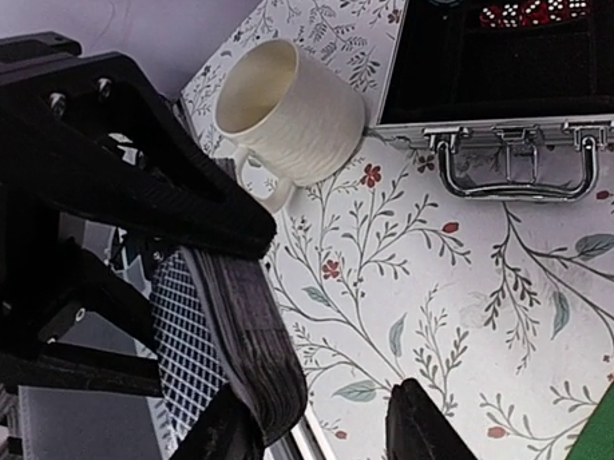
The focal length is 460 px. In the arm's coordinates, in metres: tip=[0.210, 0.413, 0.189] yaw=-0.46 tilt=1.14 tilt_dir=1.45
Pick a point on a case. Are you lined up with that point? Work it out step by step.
Case: pixel (589, 82)
Where the gripper would land if lowered vertically: (320, 400)
Gap right in the picture ~ 0.098 m
Gap up in the picture ~ 0.172 m
Picture right, in the arm's axes = (cos(yaw), sin(yaw)) = (cos(-0.46), sin(-0.46)) = (0.896, -0.444)
Picture up, in the arm's axes = (-sin(yaw), cos(yaw)) = (0.444, 0.896)
Move = gap right * picture right + gap up * picture up = 0.098 * (0.896, -0.444) + 0.172 * (0.444, 0.896) = (0.164, 0.111) m
Target = tip + move = (0.210, 0.413) + (0.164, 0.111) = (0.374, 0.524) m
Length of the move = sqrt(0.164**2 + 0.111**2) = 0.198 m
Lined up (within 0.02 m)? 0.198 >= 0.02, so no
